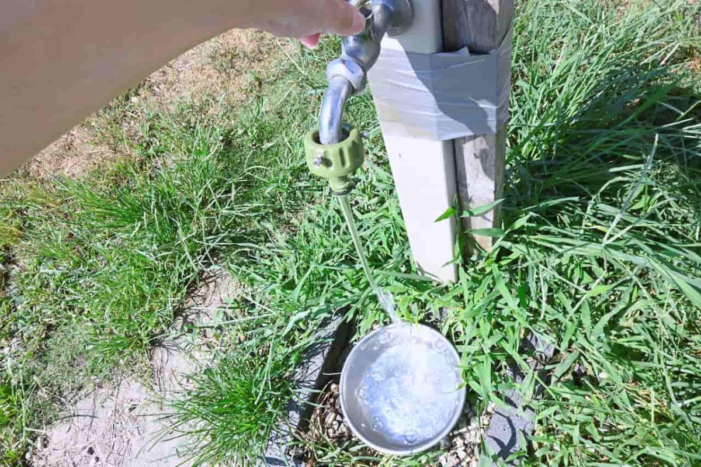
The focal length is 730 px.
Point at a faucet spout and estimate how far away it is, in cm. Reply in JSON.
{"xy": [333, 110], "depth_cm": 68.6}
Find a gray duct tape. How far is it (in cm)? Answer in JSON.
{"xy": [441, 92], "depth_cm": 78.4}
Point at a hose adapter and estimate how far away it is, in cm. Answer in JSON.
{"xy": [335, 158], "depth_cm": 68.5}
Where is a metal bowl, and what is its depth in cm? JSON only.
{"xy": [402, 389], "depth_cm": 103.0}
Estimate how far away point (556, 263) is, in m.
0.990
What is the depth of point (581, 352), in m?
0.961
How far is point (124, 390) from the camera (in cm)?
113.5
